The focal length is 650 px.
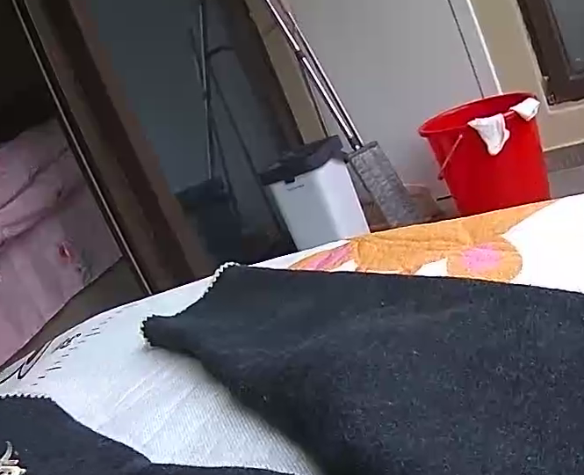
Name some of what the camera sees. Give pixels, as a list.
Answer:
- small white emblem (1, 466)
- garment (527, 383)

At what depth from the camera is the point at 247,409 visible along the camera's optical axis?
0.939ft

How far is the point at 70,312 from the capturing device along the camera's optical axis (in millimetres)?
1982

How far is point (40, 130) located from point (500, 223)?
1889 mm

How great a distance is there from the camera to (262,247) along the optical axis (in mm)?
2219

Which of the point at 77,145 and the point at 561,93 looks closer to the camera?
the point at 77,145

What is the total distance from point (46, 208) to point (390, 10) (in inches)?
48.48

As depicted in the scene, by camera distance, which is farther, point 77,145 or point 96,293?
point 96,293

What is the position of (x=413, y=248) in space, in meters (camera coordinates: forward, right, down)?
(0.395, 0.074, 0.006)

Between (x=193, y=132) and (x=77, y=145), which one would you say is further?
(x=193, y=132)

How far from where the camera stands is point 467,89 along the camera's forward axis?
2028 millimetres

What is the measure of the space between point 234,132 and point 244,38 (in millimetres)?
329

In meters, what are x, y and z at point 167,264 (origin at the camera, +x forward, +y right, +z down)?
(1.573, -0.303, 0.061)

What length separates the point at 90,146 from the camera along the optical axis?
145.5cm

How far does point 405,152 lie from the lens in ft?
7.001

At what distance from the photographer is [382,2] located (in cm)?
200.2

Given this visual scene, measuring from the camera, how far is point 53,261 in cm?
194.3

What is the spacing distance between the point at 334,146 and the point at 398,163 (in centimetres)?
44.3
